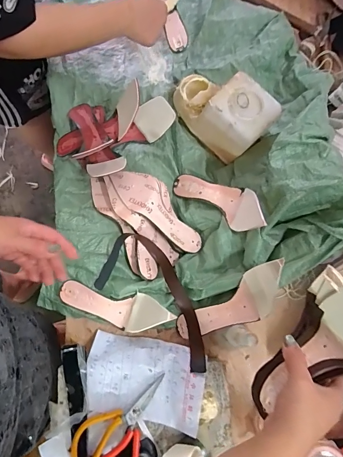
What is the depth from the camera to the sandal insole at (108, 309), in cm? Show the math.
Edges: (59, 295), (176, 318)
Physical span parallel to the image plane ≈ 22.7 cm
Span in the image = √((176 - 59)² + (318 - 295)²) = 119 px
Focal length ≈ 320 px
Distance from the camera = focal length × physical span / span in the image = 320 × 22.7 / 119 = 61.0 cm
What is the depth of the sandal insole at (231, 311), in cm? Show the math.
Edges: (179, 333), (283, 262)
Physical span parallel to the image plane ≈ 22.2 cm
Span in the image = √((283 - 179)² + (333 - 262)²) = 126 px
Distance from the camera = focal length × physical span / span in the image = 320 × 22.2 / 126 = 56.4 cm
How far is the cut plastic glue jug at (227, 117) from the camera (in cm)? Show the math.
Edges: (188, 75), (258, 139)
Physical span parallel to the image plane ≈ 19.4 cm
Span in the image = √((258 - 188)² + (139 - 75)²) = 95 px
Distance from the camera = focal length × physical span / span in the image = 320 × 19.4 / 95 = 65.3 cm
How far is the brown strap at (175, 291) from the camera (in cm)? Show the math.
Edges: (100, 271), (206, 366)
Physical span parallel to the image plane ≈ 27.1 cm
Span in the image = √((206 - 100)² + (366 - 271)²) = 142 px
Distance from the camera = focal length × physical span / span in the image = 320 × 27.1 / 142 = 61.1 cm
